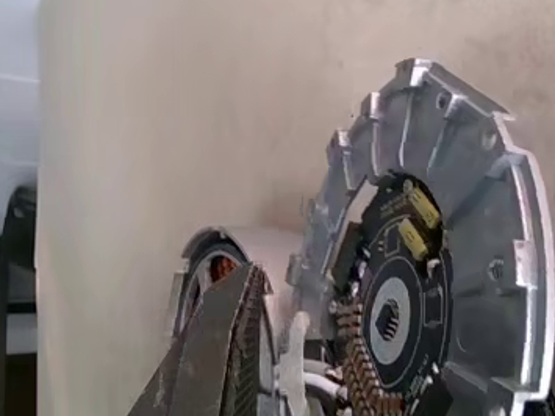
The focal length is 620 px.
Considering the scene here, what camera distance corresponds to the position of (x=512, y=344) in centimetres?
6.7

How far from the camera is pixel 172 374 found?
7.5 centimetres

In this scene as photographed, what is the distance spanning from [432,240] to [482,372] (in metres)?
0.02

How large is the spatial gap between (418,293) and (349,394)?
0.03 meters

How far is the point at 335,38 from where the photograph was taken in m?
0.18

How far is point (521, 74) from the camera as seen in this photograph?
117 millimetres

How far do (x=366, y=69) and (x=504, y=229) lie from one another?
4.16 inches

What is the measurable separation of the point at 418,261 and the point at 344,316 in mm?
26

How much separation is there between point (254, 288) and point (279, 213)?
0.348 ft

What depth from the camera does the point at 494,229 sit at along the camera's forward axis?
0.235ft

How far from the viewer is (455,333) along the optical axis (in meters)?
0.08

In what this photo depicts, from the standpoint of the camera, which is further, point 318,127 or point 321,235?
point 318,127

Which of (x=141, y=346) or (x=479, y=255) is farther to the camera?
(x=141, y=346)

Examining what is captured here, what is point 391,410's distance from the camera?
0.09 meters

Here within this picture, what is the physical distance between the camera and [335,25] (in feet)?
0.60

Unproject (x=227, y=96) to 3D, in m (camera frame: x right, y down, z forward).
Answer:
(-0.020, -0.045, 0.245)

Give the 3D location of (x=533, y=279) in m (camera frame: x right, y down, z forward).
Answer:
(0.028, 0.008, 0.066)

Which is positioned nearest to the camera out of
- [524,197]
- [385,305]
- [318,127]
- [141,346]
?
[524,197]

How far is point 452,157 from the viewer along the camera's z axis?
0.08m

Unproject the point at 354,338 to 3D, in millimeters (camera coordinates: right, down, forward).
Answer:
(14, 23, 110)

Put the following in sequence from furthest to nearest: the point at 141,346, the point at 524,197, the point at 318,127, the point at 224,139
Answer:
the point at 141,346 > the point at 224,139 > the point at 318,127 > the point at 524,197

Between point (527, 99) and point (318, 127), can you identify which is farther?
point (318, 127)

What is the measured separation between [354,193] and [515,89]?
0.130 ft
